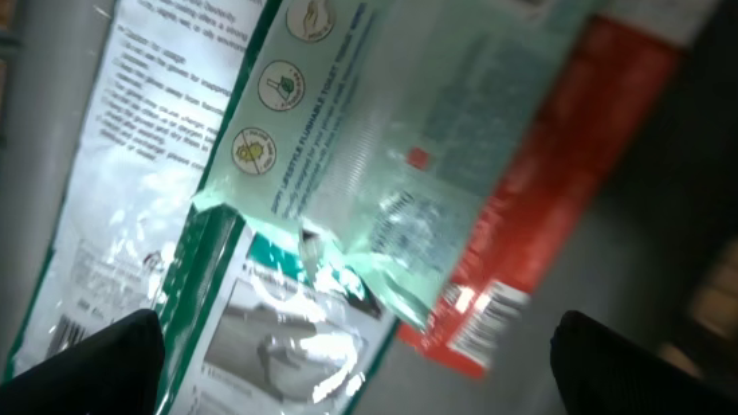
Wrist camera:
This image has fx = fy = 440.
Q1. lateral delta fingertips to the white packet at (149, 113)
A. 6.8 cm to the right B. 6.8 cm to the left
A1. B.

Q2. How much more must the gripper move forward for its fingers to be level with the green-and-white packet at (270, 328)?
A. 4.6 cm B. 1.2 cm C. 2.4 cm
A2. A.

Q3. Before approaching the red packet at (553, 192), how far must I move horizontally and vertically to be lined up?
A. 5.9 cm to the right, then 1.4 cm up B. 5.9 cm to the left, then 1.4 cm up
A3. A.

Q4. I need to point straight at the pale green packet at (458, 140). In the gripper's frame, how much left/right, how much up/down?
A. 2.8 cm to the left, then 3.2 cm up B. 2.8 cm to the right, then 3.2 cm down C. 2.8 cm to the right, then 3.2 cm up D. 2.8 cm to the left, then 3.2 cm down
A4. C.

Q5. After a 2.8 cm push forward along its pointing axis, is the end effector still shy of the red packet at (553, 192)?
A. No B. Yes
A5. B.

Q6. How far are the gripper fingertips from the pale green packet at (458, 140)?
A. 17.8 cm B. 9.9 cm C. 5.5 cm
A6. C.

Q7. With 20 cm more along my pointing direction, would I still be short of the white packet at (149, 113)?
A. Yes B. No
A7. B.

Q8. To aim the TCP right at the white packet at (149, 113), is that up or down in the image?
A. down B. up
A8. B.

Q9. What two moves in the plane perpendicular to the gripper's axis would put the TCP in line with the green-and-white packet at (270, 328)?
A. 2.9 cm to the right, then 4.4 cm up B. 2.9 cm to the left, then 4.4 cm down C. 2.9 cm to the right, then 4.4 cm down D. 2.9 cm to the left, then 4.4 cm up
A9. B.

